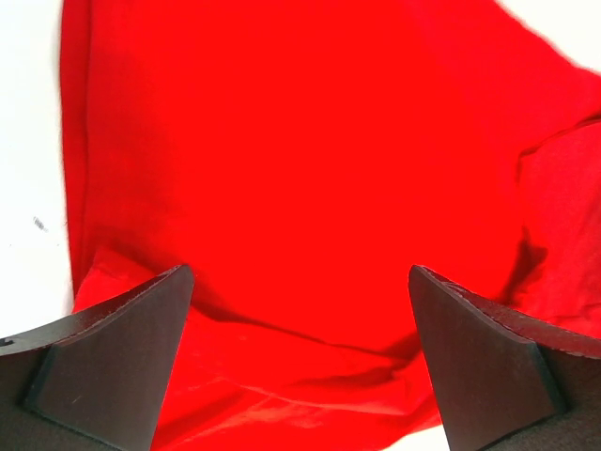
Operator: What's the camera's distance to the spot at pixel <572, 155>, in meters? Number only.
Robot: 0.296
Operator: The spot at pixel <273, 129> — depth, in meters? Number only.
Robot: 0.180
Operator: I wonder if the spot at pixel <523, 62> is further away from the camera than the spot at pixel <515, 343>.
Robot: Yes
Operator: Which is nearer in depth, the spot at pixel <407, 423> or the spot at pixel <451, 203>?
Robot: spot at pixel <451, 203>
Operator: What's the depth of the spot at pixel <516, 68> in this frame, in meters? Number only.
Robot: 0.239
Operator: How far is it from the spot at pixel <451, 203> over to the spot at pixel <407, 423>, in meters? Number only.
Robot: 0.177
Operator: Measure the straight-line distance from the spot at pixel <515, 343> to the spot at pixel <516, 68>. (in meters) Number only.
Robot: 0.231
